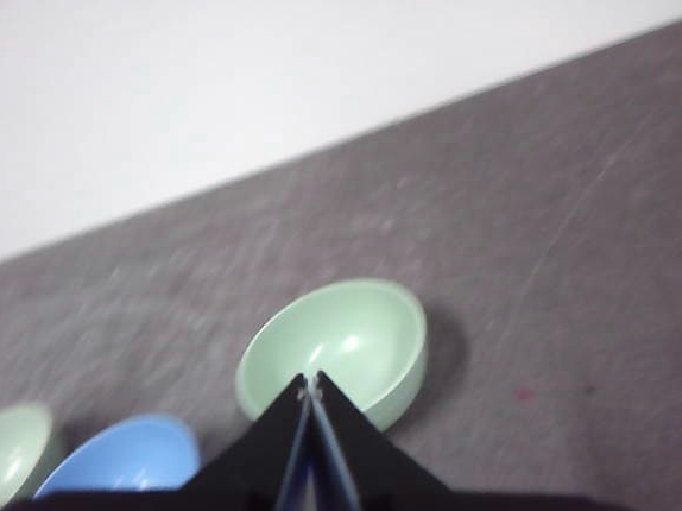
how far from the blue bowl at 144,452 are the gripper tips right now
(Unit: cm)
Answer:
The fingertips are 29.8 cm from the blue bowl at 144,452.
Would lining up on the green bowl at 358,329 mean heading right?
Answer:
yes
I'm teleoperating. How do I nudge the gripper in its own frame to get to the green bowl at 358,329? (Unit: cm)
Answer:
The TCP reaches the green bowl at 358,329 after a tool-frame translation of 3.7 cm to the right, 11.2 cm down and 25.9 cm forward.
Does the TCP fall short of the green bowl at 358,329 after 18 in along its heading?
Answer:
no
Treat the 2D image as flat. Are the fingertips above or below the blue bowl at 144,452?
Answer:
The fingertips appear above the blue bowl at 144,452 in the 2D image.
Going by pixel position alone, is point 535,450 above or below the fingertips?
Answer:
Point 535,450 appears below the fingertips in the photo.
